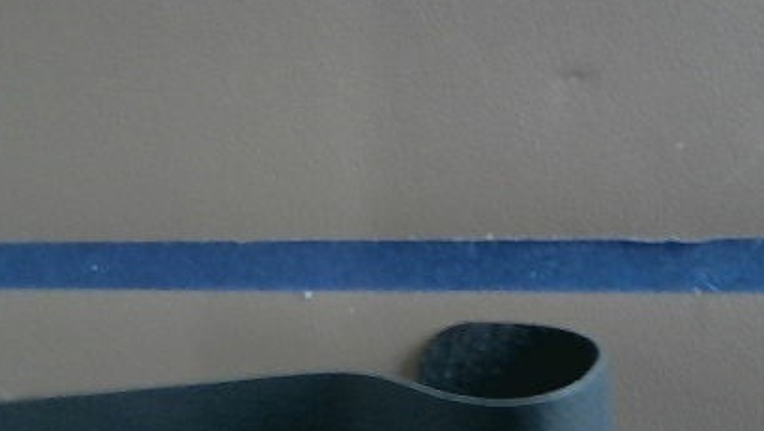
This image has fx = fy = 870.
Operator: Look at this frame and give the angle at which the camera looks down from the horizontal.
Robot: Approximately 73°.
